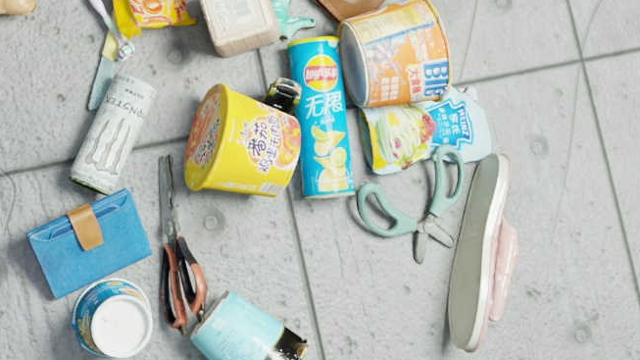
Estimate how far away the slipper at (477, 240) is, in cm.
121.9
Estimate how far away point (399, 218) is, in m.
1.216
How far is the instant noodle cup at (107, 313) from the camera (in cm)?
106.7
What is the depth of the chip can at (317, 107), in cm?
119.4
